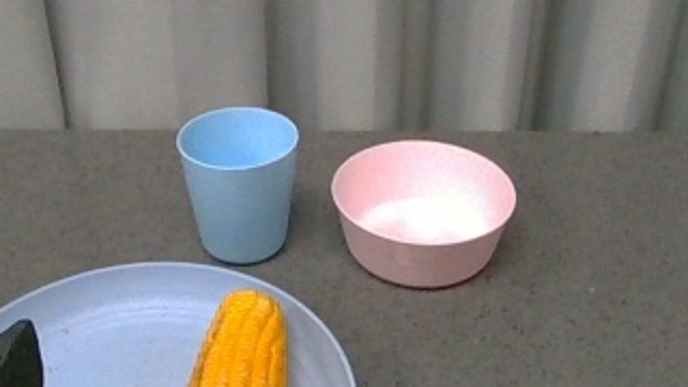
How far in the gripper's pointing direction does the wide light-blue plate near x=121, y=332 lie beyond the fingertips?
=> 11.9 in
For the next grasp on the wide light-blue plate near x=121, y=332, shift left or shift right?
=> Left
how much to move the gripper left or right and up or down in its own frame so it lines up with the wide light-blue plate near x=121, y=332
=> Left 4.6 in, then down 10.7 in
